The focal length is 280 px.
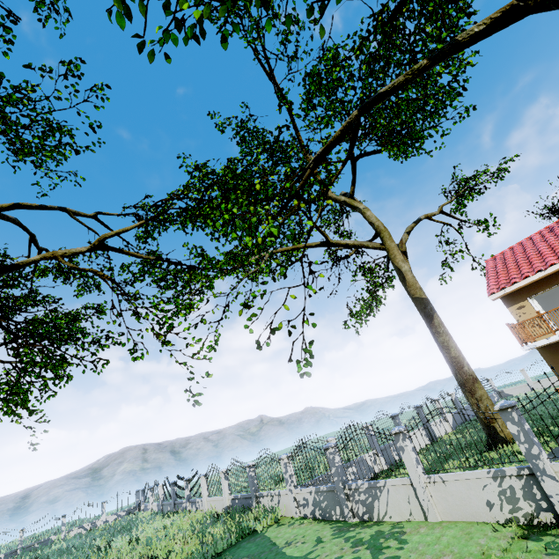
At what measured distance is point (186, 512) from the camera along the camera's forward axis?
1969cm

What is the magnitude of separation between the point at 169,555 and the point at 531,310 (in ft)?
65.0

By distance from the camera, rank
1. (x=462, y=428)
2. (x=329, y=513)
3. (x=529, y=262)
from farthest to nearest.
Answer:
(x=462, y=428)
(x=529, y=262)
(x=329, y=513)

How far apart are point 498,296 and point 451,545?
12.8 m

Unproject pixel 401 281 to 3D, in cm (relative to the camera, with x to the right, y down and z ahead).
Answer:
(757, 9, 1743)

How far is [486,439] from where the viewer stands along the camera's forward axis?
14688 millimetres

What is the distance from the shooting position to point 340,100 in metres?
19.2

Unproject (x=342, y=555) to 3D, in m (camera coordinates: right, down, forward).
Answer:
(1.66, 7.23, 7.40)

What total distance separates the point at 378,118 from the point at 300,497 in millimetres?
22050

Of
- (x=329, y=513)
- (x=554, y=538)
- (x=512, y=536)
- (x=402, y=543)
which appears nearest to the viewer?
(x=554, y=538)

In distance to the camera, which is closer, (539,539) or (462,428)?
(539,539)

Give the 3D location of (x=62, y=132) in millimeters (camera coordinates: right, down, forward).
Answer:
(-9123, -6179, 11825)

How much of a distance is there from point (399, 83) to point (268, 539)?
1478 cm

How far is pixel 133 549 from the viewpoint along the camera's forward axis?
14.7m

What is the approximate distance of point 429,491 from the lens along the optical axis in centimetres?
809

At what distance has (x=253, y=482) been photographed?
14591mm

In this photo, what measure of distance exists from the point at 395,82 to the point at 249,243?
487 centimetres

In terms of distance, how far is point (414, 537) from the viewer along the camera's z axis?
7.14m

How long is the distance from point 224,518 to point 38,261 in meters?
15.4

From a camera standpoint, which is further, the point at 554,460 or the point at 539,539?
the point at 554,460

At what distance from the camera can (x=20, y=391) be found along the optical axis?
1328 centimetres

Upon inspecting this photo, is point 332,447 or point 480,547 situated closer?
point 480,547

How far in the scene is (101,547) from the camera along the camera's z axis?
1683cm
